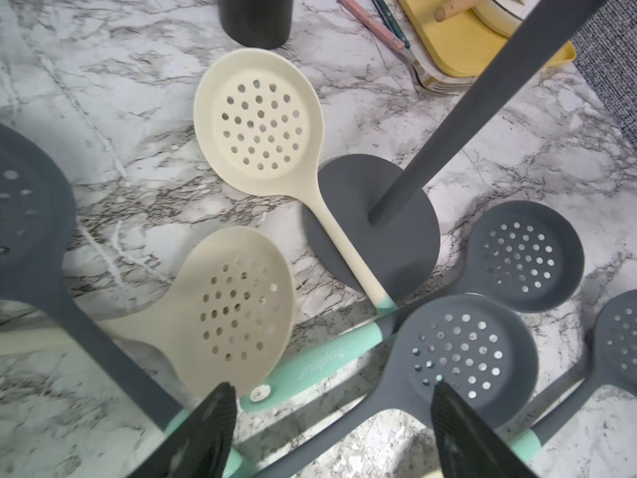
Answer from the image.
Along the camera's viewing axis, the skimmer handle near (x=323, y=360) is 0.174 m out.
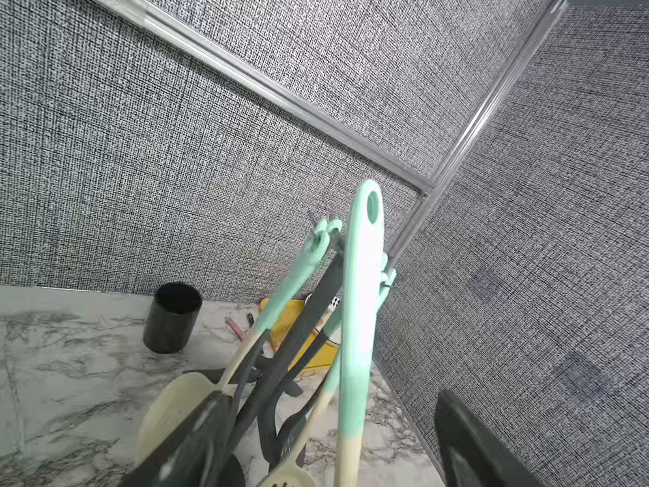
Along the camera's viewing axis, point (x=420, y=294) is 0.771 m out.
